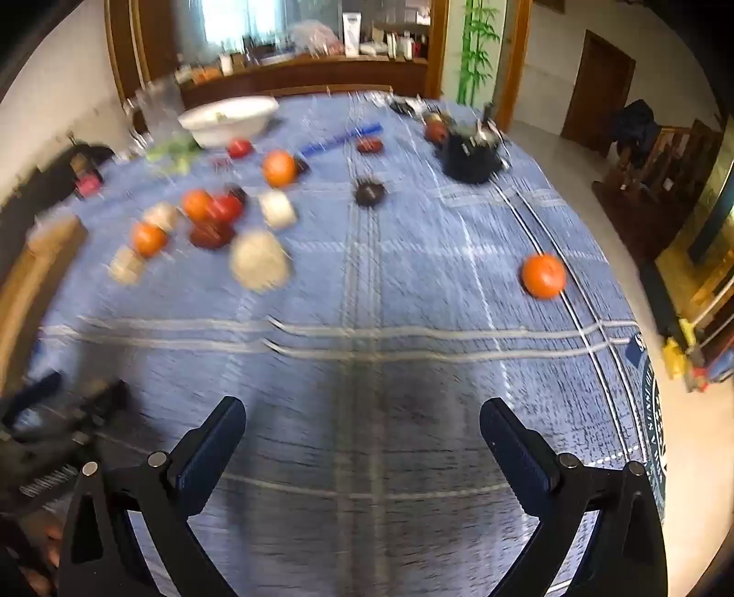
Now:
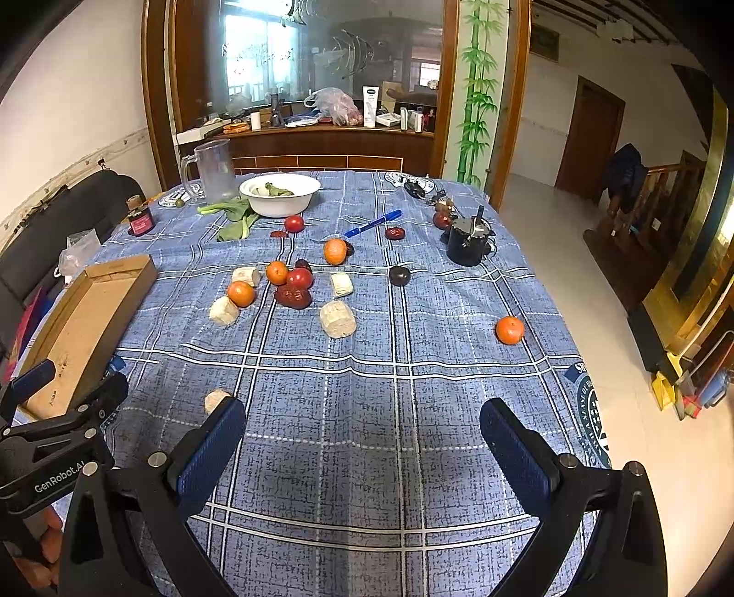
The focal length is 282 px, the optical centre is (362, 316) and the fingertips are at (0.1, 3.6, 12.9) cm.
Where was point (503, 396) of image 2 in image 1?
[537, 394]
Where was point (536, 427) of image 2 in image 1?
[589, 451]
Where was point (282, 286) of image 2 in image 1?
[201, 222]
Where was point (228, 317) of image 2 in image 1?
[129, 273]
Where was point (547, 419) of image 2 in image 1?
[605, 434]
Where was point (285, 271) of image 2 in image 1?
[202, 201]
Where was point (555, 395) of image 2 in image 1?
[615, 390]
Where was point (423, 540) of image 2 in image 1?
out of view
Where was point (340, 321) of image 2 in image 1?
[258, 260]
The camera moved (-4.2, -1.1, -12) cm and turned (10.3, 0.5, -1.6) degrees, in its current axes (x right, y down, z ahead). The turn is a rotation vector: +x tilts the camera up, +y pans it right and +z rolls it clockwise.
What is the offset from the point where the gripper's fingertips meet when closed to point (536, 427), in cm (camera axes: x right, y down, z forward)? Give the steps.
Same point in image 1: (589, 451)
Lens distortion: too large to triangulate
Depth ~ 20.6 cm
Right of the camera ~ 15.8 cm
Down from the camera ~ 10.1 cm
Offset = (right, down, depth) - fingertips = (15.8, 10.1, 20.6) - (0.1, 3.6, 12.9) = (15.7, 6.5, 7.7) cm
Would the fingertips close on that exact spot? no
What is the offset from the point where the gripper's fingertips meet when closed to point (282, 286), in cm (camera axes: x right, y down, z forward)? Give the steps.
Same point in image 1: (201, 222)
Lens distortion: too large to triangulate
Depth ~ 32.3 cm
Right of the camera ~ -9.5 cm
Down from the camera ~ -3.6 cm
Offset = (right, down, depth) - fingertips = (-9.5, -3.6, 32.3) - (0.1, 3.6, 12.9) = (-9.6, -7.2, 19.4) cm
Would the fingertips close on that exact spot? no
